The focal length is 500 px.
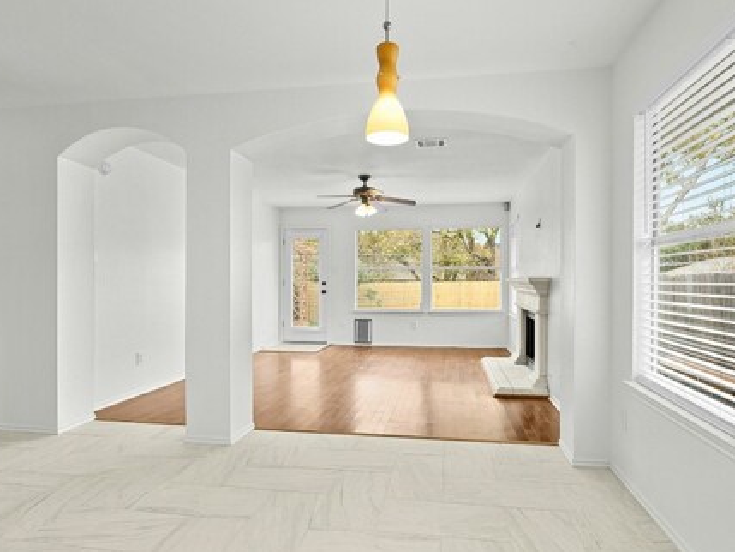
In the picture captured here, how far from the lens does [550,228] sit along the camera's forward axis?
5.04 meters

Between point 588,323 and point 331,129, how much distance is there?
90.9 inches

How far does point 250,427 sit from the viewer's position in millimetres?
4107

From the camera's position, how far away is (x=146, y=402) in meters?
5.05

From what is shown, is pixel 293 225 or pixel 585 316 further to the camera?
pixel 293 225

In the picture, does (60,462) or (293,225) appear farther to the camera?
(293,225)

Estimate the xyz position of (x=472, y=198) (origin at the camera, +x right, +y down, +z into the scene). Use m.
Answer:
(1.70, -1.26, 8.10)

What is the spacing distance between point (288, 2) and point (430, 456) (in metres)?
2.89

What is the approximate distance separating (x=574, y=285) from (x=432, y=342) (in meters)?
5.81

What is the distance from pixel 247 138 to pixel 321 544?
276 cm

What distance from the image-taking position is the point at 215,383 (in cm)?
381

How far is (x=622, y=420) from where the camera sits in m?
2.99

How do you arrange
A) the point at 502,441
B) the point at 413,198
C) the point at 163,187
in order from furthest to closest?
the point at 413,198
the point at 163,187
the point at 502,441

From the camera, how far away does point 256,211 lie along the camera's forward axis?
8525 millimetres

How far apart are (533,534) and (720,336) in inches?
49.1

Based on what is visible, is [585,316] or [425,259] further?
[425,259]

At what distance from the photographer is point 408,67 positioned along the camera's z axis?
10.9ft

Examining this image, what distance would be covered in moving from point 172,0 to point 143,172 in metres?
3.15

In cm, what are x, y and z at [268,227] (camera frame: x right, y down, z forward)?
(-176, -87, 908)

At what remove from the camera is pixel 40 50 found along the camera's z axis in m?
3.16

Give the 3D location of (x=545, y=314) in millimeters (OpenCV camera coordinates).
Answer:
(1889, 410, 5242)

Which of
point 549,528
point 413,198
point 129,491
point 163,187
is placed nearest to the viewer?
point 549,528

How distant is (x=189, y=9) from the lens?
2674 mm
